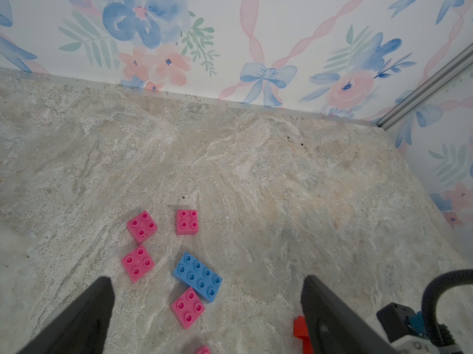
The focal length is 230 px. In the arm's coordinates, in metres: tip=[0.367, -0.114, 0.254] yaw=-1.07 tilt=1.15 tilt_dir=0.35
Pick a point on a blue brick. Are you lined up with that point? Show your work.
Blue brick: at (198, 276)
Spot straight below the gripper: (148, 322)
Error right in the picture ≈ 0.056 m
Error up in the picture ≈ 0.049 m
Picture right, in the arm's axes = (cos(yaw), sin(yaw)) = (cos(-1.07), sin(-1.07)) = (0.480, -0.877)
Picture up, in the arm's axes = (-sin(yaw), cos(yaw)) = (0.877, 0.480)
Move = error right × picture right + error up × picture up = 0.056 × (0.480, -0.877) + 0.049 × (0.877, 0.480) = (0.070, -0.026) m
New position = tip + move = (0.367, -0.114) + (0.070, -0.026) = (0.437, -0.140) m
Length of the move = √(0.070² + (-0.026)²) = 0.075 m
Lined up (within 0.02 m)? 0.075 ≥ 0.02, so no
